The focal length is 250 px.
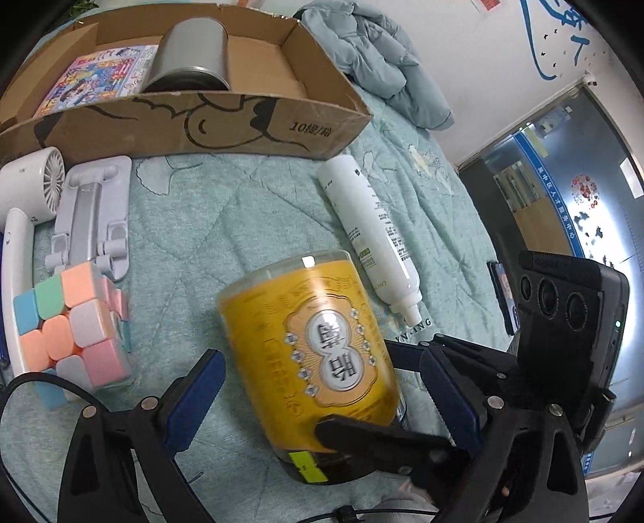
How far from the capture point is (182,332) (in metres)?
0.140

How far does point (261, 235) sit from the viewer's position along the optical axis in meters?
0.193

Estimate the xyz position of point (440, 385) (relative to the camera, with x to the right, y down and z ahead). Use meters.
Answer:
(0.047, 0.042, 0.084)

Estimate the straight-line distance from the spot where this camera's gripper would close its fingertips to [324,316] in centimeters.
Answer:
2.7

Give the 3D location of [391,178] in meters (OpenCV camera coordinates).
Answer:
(0.099, -0.143, 0.321)

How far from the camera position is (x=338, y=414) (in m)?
0.101

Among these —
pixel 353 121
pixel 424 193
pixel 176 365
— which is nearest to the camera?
pixel 176 365

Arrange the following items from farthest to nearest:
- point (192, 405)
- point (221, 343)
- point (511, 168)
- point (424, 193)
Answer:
point (511, 168)
point (424, 193)
point (221, 343)
point (192, 405)

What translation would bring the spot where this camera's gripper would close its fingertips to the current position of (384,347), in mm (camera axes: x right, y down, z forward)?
(35, 3, -1)

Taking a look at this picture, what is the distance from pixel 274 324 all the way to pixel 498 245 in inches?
104.00

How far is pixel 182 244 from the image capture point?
0.158 metres

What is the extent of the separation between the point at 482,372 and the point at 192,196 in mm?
244

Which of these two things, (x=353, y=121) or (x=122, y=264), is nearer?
(x=122, y=264)

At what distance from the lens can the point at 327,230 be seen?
0.762ft

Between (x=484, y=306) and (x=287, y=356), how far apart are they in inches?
15.29

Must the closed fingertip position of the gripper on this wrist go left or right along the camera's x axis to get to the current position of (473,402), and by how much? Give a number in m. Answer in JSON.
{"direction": "right", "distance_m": 0.050}

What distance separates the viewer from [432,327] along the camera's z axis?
0.258 m

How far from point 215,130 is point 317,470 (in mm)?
247

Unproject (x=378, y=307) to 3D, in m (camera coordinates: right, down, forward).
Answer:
(0.054, 0.028, 0.232)

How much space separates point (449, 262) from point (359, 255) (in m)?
0.197

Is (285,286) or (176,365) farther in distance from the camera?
(176,365)

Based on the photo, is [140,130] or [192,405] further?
[140,130]

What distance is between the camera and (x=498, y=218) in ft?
6.369

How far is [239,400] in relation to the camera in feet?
0.469

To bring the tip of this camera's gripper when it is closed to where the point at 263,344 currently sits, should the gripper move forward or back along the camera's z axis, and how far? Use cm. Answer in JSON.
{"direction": "back", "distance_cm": 2.3}

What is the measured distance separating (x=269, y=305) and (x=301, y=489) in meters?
0.147

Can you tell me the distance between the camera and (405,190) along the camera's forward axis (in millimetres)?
325
